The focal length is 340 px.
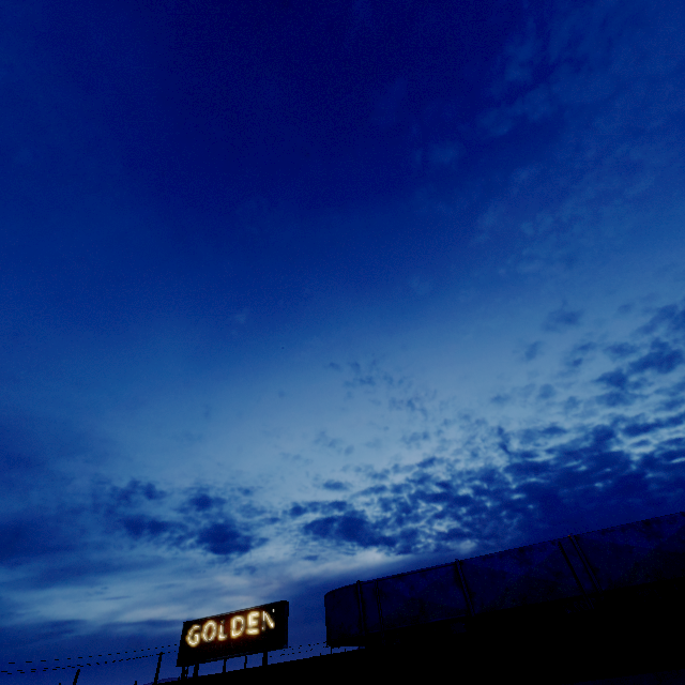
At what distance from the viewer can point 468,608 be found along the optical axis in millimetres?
2934

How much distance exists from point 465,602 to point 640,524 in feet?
5.19

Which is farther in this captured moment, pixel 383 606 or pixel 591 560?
pixel 383 606

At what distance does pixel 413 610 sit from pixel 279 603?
49.8 feet

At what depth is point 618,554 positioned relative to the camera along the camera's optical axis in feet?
9.04

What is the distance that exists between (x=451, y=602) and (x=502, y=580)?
485mm

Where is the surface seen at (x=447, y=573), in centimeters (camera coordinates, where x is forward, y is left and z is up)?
(314, -97, -212)

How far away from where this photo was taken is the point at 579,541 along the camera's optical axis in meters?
2.90

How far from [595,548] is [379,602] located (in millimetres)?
1927

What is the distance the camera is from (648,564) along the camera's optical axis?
2652 mm

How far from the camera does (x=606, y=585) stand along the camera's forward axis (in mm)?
2676

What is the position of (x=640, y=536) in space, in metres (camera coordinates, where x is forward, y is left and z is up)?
(2.77, -2.41, -1.57)

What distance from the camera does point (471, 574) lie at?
10.1ft

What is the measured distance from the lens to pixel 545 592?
280 centimetres

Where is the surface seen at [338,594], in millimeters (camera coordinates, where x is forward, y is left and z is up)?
(3445, 38, -2536)

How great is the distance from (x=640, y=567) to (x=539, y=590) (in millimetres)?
764

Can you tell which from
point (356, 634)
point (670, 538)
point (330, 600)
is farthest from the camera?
point (330, 600)

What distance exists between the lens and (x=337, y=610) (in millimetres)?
3377

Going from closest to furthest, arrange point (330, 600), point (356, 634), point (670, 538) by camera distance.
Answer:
point (670, 538)
point (356, 634)
point (330, 600)

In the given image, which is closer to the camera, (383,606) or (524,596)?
(524,596)

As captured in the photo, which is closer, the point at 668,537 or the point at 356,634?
the point at 668,537

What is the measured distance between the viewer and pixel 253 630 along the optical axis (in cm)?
1459

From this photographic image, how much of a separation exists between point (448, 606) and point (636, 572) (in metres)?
1.49
